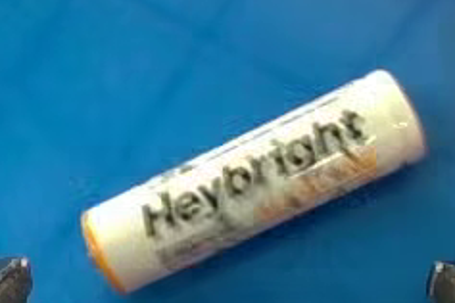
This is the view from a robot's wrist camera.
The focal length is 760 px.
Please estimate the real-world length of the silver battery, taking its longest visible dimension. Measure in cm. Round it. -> around 5 cm
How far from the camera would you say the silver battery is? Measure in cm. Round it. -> around 11 cm
